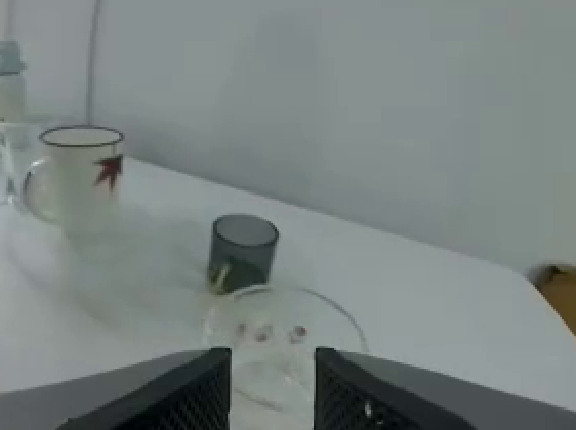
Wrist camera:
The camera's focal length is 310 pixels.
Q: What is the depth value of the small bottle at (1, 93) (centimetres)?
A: about 37.7 centimetres
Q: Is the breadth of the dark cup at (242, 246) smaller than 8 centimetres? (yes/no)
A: yes
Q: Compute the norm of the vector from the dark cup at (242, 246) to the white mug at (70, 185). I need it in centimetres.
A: about 15.9 centimetres
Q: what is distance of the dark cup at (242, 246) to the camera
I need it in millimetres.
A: about 225 millimetres
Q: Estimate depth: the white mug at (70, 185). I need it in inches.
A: about 9.6 inches
